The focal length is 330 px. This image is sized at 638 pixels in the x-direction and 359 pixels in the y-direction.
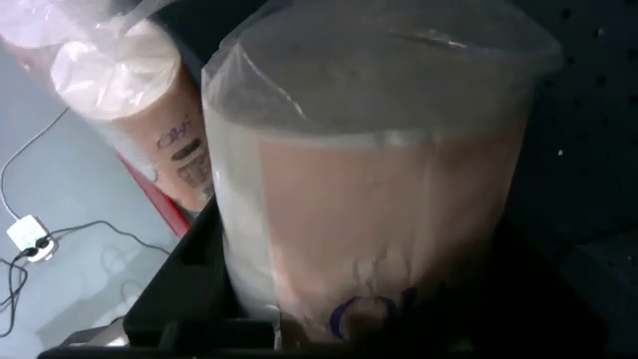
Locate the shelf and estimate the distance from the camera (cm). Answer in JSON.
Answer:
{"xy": [608, 260], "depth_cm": 31.9}

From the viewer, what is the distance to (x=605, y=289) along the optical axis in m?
0.33

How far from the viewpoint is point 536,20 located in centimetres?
25.8

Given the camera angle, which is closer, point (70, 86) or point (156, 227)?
point (70, 86)

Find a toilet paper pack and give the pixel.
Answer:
(379,199)

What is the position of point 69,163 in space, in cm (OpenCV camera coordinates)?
(-97.1, -6.8, 127.2)

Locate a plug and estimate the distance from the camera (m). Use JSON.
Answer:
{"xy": [29, 236], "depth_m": 1.187}

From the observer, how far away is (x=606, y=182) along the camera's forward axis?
28.8cm

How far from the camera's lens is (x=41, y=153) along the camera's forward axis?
1.27 m

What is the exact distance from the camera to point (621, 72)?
0.789ft

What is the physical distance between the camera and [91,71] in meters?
0.19

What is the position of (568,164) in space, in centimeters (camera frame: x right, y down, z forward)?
(23.6, -1.5, 30.4)

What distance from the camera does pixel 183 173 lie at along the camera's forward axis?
27.1cm

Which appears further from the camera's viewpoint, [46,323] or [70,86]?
[46,323]

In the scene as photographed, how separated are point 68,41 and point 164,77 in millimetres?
65

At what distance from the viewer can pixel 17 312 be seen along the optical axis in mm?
1144

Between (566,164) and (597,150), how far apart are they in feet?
0.09

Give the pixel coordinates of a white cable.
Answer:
(10, 210)

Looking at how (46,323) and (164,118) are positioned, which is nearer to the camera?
(164,118)

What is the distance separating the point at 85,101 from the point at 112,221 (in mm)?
1244

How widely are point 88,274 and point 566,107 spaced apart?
1.45 m

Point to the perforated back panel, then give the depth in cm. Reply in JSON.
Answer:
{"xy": [598, 100], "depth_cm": 26.0}
